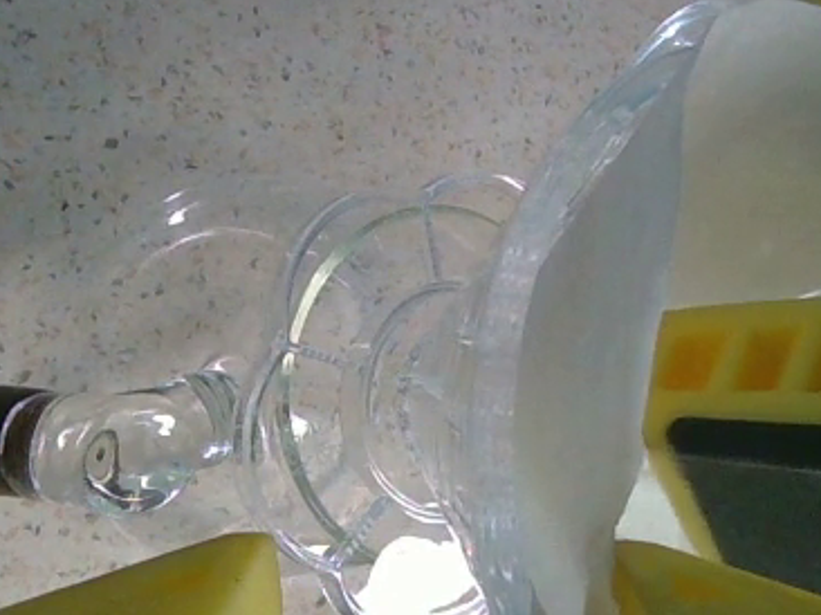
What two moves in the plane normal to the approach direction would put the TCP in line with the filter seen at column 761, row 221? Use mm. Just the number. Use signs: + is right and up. 52, 15
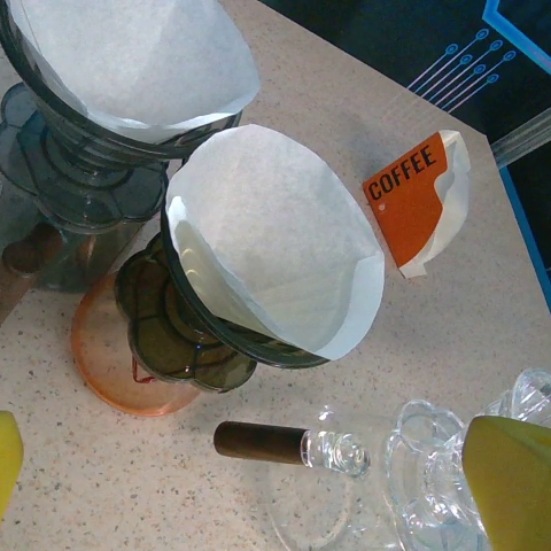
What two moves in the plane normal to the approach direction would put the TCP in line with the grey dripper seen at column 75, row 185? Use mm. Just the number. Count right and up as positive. -86, 10
